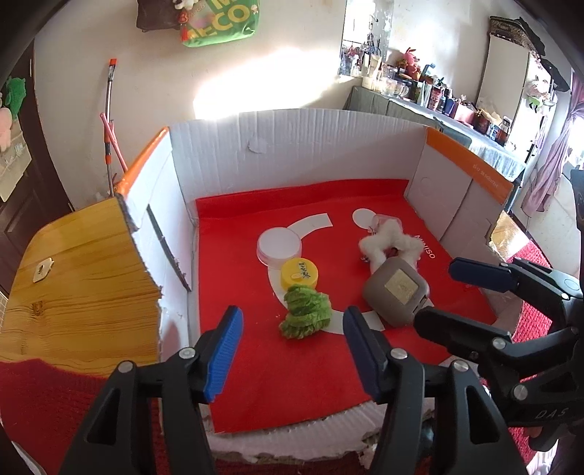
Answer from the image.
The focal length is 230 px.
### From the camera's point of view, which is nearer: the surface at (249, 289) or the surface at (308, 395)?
surface at (308, 395)

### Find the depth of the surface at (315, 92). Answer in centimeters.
98.7

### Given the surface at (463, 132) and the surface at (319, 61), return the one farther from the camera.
surface at (319, 61)

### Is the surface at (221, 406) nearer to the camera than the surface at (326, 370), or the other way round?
surface at (221, 406)

